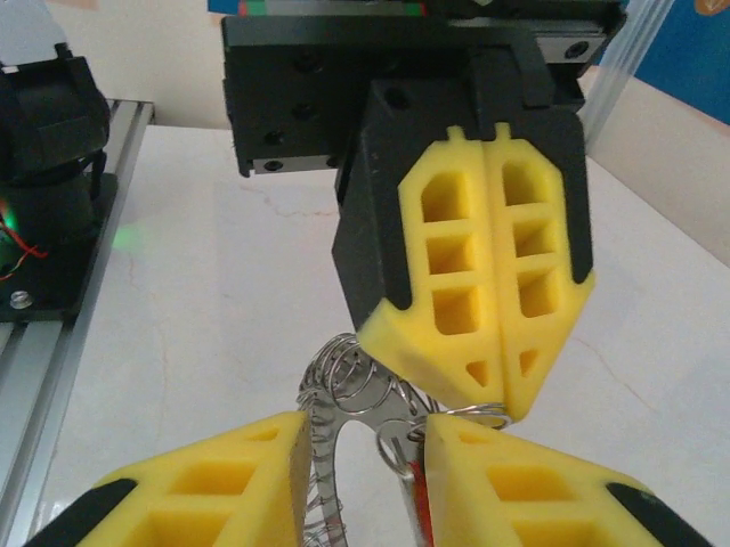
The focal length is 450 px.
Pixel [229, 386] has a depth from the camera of 30 centimeters.
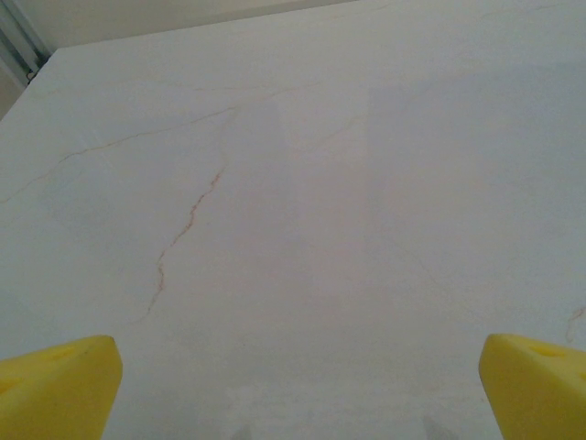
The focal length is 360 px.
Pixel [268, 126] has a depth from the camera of 25 centimeters.
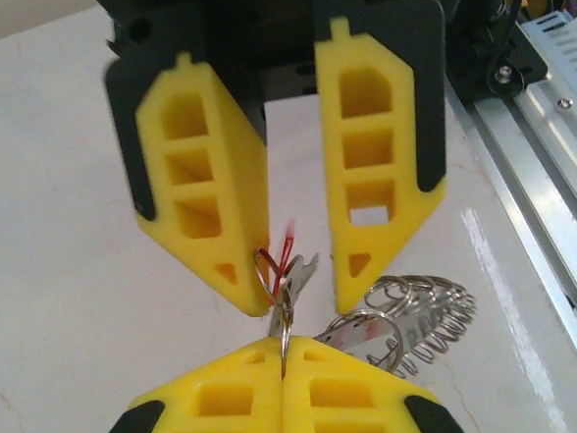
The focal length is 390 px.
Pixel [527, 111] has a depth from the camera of 31 centimeters.
